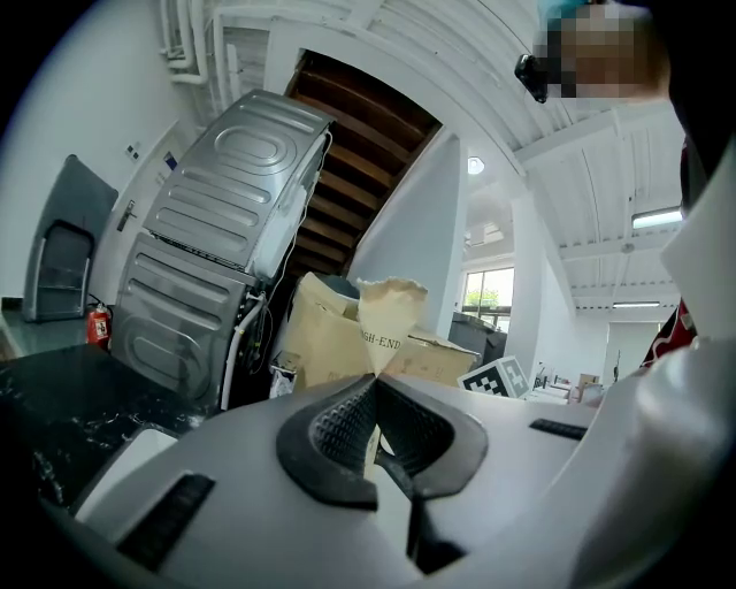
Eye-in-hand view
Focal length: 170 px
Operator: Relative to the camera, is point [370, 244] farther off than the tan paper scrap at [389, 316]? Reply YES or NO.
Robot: YES
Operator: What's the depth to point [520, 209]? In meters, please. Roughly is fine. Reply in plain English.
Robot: The estimated depth of point [520, 209] from the camera is 1.29 meters.
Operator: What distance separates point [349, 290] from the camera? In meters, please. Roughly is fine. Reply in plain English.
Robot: From where the picture was taken, point [349, 290] is about 1.32 meters away.
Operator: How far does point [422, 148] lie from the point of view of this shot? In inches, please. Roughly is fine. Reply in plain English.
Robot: Point [422, 148] is at a depth of 50 inches.
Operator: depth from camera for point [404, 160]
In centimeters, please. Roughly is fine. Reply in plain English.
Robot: The distance between the lens and point [404, 160] is 134 centimeters.
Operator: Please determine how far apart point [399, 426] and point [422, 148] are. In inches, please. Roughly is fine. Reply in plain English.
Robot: Point [422, 148] lies at a distance from point [399, 426] of about 74 inches.
